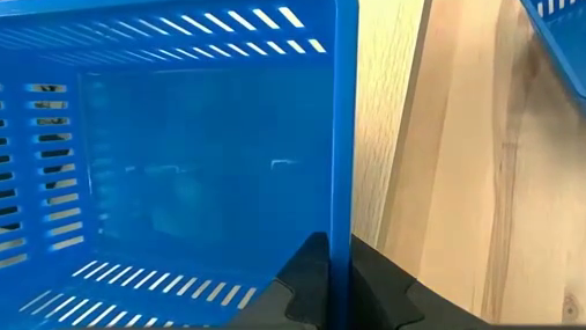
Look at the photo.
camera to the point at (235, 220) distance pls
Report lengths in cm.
17.5 cm
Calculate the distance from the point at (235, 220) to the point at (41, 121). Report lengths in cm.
11.2 cm
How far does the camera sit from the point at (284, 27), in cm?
11.4 cm
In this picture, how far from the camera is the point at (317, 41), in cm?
12.6 cm
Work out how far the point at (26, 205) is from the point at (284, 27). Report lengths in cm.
16.0 cm
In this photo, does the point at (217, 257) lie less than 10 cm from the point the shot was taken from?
no
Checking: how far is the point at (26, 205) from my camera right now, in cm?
18.5 cm
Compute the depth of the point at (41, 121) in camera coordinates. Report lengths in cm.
19.0 cm
